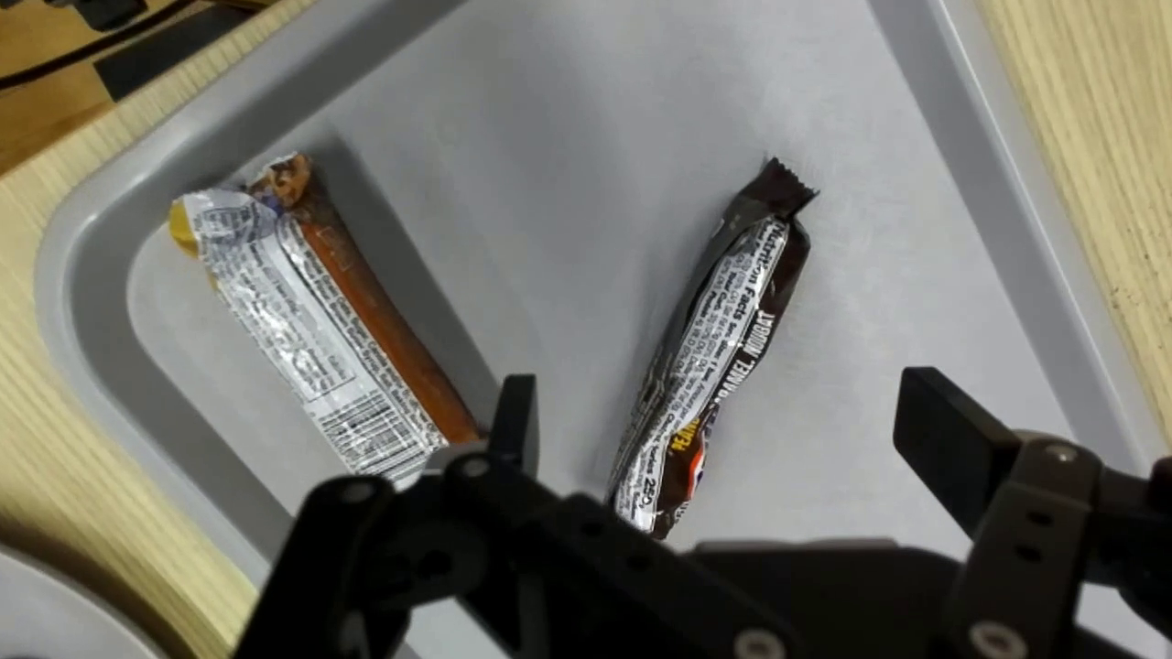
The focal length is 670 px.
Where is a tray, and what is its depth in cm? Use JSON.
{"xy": [567, 228], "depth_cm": 22.3}
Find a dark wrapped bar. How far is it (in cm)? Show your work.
Pixel: (705, 356)
Endpoints: (668, 325), (755, 366)
Size in pixels = sqrt((755 - 668)^2 + (366 - 325)^2) = 96 px
True size: about 3.1 cm
Distance = focal length * true size / size in pixels = 670 * 3.1 / 96 = 21.6 cm
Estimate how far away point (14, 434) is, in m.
0.25
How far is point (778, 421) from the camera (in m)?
0.24
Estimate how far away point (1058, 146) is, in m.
0.22
